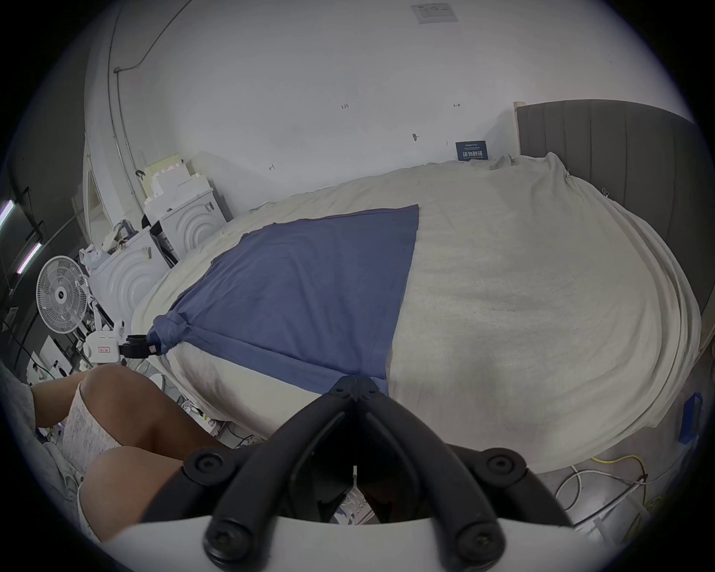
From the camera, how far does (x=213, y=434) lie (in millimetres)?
595

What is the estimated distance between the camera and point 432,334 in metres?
0.219

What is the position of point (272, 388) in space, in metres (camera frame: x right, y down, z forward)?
(-0.107, 0.129, 0.232)

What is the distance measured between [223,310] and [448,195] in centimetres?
61.3

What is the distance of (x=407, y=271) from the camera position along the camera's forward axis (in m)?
0.314

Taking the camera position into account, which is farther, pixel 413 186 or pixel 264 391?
pixel 413 186

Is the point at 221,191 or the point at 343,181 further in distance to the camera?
the point at 221,191

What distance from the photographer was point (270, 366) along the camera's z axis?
0.245 m

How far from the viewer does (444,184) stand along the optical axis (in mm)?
586

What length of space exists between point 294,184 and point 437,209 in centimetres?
119.5

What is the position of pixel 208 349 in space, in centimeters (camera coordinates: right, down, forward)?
(-26.3, 11.2, 30.2)

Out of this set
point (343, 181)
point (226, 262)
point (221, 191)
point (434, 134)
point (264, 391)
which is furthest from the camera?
point (221, 191)

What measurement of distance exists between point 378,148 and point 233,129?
111.1 cm

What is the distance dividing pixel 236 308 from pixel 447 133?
4.090 feet

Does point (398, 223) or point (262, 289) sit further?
point (398, 223)

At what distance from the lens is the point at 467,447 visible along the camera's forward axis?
0.126 metres

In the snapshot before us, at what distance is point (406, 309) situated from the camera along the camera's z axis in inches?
10.17

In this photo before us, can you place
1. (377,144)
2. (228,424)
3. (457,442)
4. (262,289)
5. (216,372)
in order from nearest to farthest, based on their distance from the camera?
(457,442) → (216,372) → (262,289) → (228,424) → (377,144)

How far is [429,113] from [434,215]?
2.924ft

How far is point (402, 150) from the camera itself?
40.23 inches

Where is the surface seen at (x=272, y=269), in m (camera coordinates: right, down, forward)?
(-0.185, -0.037, 0.436)

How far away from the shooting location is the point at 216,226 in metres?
1.430

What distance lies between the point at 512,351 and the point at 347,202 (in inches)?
26.33
